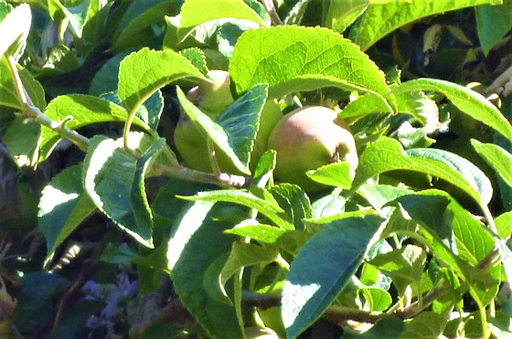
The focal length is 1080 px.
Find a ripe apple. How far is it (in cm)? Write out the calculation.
Location: (310, 144)
Edges: (276, 163), (345, 126)
Span in pixels = sqrt((345 - 276)^2 + (163 - 126)^2) = 78 px
Physical span ≈ 4.8 cm
Distance = focal length * physical span / span in pixels = 1080 * 4.8 / 78 = 66.5 cm
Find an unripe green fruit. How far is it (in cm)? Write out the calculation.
Location: (199, 144)
Edges: (179, 153), (280, 118)
Span in pixels = sqrt((280 - 179)^2 + (153 - 118)^2) = 107 px
Physical span ≈ 6.7 cm
Distance = focal length * physical span / span in pixels = 1080 * 6.7 / 107 = 67.6 cm
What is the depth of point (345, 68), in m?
0.628
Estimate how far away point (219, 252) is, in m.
0.656
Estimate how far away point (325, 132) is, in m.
0.659
